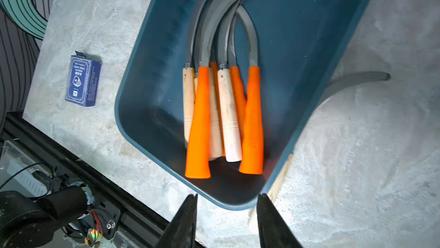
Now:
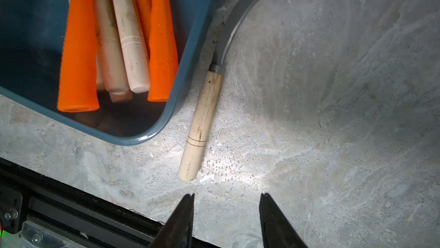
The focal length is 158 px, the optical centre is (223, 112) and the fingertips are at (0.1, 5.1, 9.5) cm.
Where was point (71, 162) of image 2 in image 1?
[158, 193]
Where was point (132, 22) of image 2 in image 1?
[233, 110]
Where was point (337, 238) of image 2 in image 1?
out of view
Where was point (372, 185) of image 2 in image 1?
out of view
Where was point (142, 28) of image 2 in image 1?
[237, 113]
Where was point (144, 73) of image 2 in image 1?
[238, 150]
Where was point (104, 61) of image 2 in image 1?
[210, 137]
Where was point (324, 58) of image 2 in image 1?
[386, 153]
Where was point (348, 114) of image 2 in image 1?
[407, 205]
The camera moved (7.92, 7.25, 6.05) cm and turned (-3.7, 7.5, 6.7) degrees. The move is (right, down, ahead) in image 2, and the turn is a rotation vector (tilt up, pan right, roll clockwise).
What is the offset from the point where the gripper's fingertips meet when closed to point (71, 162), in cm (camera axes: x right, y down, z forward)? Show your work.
Same point in image 1: (158, 193)
Lens distortion: small
With the camera's turn undone = (158, 193) rotated by (3.7, -7.5, -6.7) degrees = (145, 193)
Disparity in x = 145 - 71 = 74 px
Pixels from centre = 145 - 223 = -78 px
Depth = (focal length * move right - pixels from centre * move ahead) / disparity = (158 * 7.92 - (-78) * 6.05) / 74 = (1251.36 - (-471.9)) / 74 = 1723.26 / 74 = 23.3 cm
Right of the camera ~ -22.6 cm
Down from the camera ~ 6.9 cm
Offset = (right, down, depth) - fingertips = (-22.6, 6.9, 23.3) - (0.1, 5.1, 9.5) = (-22.7, 1.8, 13.8) cm
Between the fingers? no
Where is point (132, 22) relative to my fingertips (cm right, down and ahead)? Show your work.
Same point in image 1: (233, 110)
Lens distortion: small
With the camera's turn undone = (233, 110) rotated by (3.7, -7.5, -6.7) degrees = (211, 100)
Disparity in x = 211 - 132 = 79 px
Pixels from centre = 211 - 223 = -12 px
Depth = (focal length * move right - pixels from centre * move ahead) / disparity = (158 * 7.92 - (-12) * 6.05) / 79 = (1251.36 - (-72.6)) / 79 = 1323.96 / 79 = 16.8 cm
Right of the camera ~ -9.8 cm
Down from the camera ~ -9.0 cm
Offset = (right, down, depth) - fingertips = (-9.8, -9.0, 16.8) - (0.1, 5.1, 9.5) = (-9.9, -14.1, 7.3) cm
Between the fingers? no
